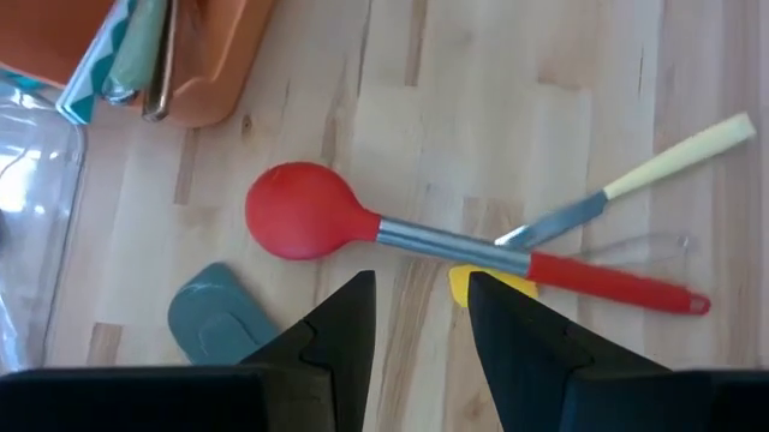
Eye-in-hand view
Once the picture is given a quarter turn to the right, is the yellow-handled knife seen at (649, 174) positioned higher or lower than the grey spatula seen at (216, 315)? -> Lower.
After a horizontal flip of the image, would the yellow-handled knife seen at (649, 174) sit on the right side of the grey spatula seen at (216, 315)? -> No.
